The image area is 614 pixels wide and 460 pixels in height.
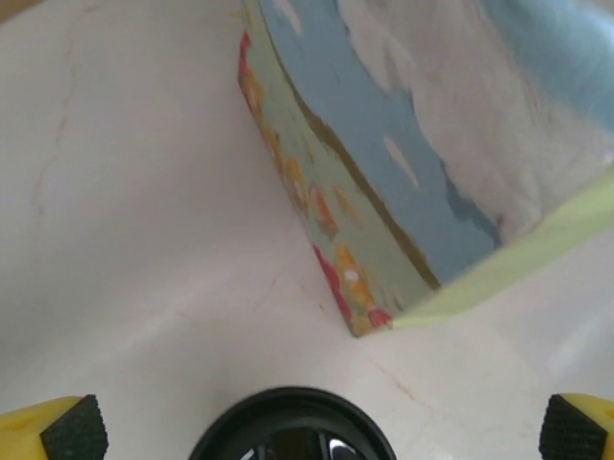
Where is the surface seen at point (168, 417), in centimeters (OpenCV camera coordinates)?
(-8.1, 11.0, 29.0)

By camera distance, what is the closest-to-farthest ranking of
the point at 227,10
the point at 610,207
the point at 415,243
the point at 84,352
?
the point at 610,207
the point at 415,243
the point at 84,352
the point at 227,10

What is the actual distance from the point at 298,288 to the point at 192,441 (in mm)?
112

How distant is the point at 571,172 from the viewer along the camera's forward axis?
0.116 m

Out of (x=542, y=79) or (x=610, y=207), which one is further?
(x=610, y=207)

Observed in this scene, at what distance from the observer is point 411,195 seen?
179 millimetres

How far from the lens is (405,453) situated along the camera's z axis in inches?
12.03

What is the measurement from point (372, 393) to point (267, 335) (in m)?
0.076

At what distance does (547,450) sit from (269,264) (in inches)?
9.83

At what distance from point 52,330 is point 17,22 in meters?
0.225

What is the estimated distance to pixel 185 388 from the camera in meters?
0.297

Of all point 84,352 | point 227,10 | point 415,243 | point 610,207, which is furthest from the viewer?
point 227,10

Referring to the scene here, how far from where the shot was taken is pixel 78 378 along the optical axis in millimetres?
289

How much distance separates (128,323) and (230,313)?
0.202ft

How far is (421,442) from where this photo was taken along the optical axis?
12.18 inches

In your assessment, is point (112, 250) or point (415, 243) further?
point (112, 250)

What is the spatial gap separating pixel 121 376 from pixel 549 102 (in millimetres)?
271

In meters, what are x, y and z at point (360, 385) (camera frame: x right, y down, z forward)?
(0.034, 0.099, 0.314)

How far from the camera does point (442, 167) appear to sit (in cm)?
15.3

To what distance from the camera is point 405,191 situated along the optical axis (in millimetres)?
182

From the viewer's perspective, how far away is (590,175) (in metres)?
0.114

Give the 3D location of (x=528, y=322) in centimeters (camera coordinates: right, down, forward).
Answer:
(15.6, 6.5, 34.8)

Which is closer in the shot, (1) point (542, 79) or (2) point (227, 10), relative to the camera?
(1) point (542, 79)
